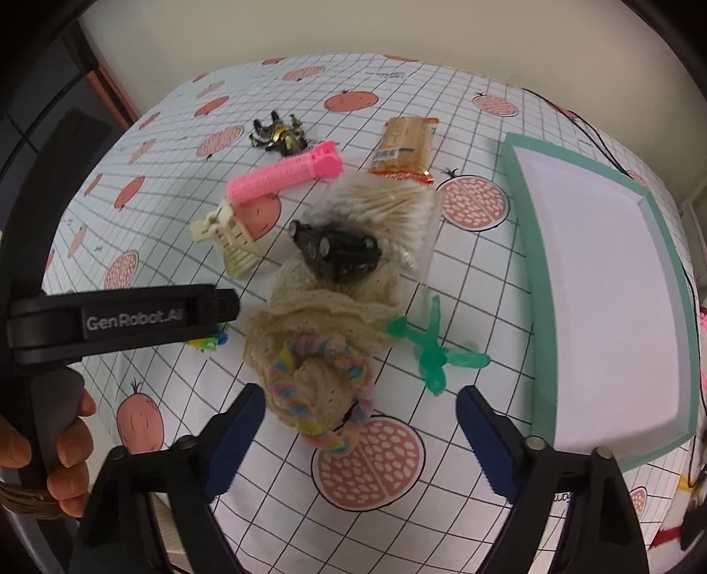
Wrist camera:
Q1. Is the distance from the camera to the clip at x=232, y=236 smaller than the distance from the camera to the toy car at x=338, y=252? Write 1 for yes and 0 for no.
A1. 0

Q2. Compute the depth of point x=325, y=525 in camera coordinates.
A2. 5.2 inches.

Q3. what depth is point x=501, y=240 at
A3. 7.3 inches.

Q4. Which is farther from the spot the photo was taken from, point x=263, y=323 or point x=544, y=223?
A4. Point x=544, y=223.

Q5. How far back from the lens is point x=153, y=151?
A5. 12.4 inches.

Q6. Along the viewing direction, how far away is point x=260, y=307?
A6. 7.3 inches.

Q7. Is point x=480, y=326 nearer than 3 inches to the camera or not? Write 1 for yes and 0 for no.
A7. 0

